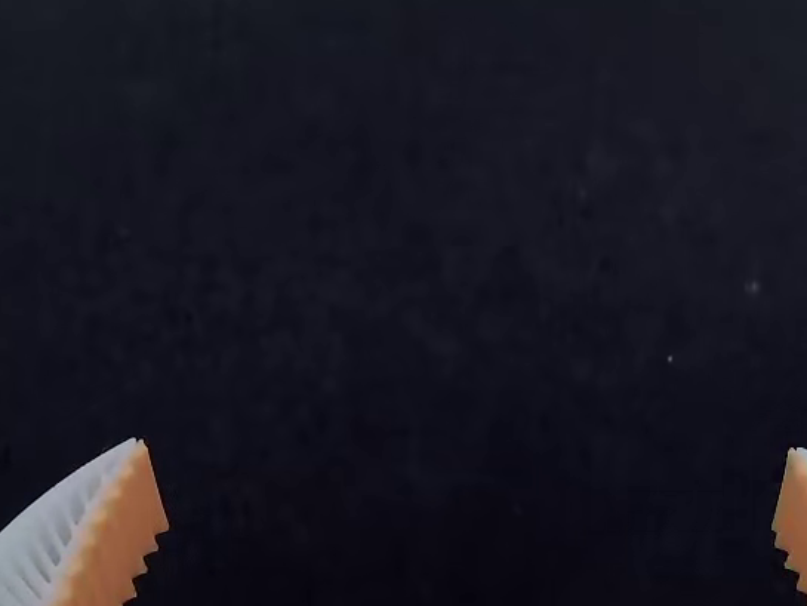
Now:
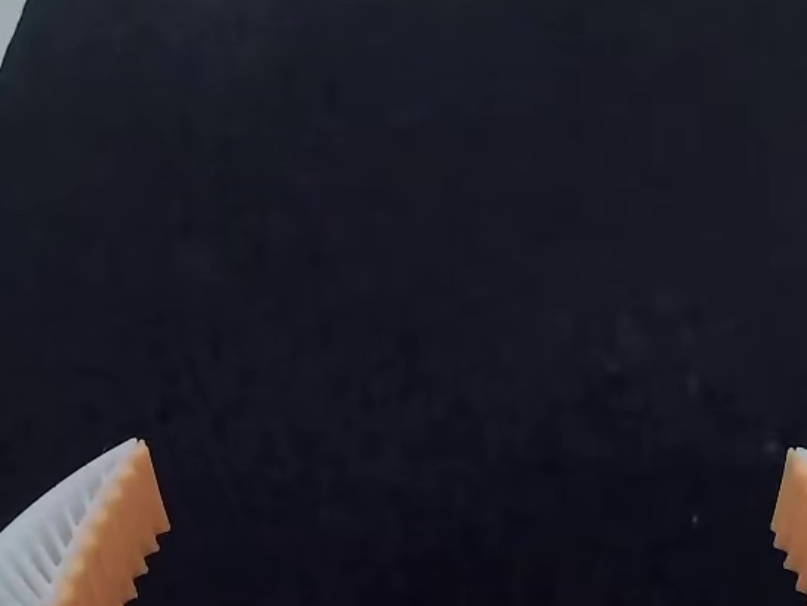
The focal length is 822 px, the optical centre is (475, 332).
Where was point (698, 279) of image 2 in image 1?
[675, 110]
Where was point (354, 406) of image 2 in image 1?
[302, 229]
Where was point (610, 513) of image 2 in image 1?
[579, 348]
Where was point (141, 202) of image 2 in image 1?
[91, 37]
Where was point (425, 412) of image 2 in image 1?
[378, 235]
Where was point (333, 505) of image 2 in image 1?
[276, 335]
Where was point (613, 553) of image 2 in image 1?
[582, 392]
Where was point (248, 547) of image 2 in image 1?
[182, 384]
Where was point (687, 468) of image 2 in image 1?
[664, 304]
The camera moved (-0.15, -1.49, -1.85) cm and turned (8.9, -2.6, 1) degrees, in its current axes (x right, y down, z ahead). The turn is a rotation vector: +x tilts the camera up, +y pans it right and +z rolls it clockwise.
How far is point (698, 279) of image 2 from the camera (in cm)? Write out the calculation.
Match in image 1: (675, 110)
Lens distortion: too large to triangulate
Depth by eye ≈ 26.8 cm
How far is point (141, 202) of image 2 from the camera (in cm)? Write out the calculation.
Match in image 1: (91, 37)
Lens distortion: too large to triangulate
Depth by eye ≈ 28.6 cm
